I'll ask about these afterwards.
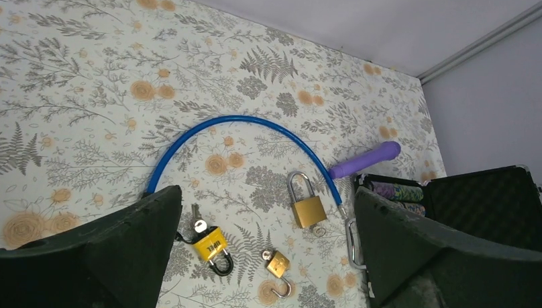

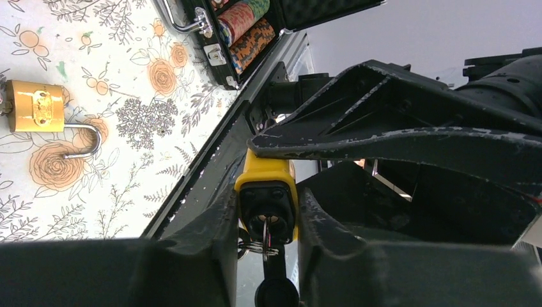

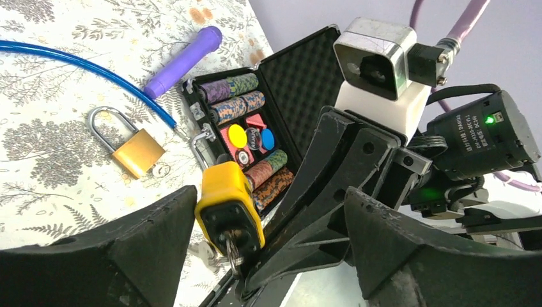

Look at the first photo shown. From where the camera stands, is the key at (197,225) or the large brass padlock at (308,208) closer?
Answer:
key
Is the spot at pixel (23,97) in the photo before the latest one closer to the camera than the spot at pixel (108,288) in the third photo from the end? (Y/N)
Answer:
N.
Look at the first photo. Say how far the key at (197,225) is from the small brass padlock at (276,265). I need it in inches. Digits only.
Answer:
6.1
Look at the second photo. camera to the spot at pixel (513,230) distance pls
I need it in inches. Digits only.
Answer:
4.8
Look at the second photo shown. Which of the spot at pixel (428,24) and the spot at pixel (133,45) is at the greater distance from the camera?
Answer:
spot at pixel (428,24)
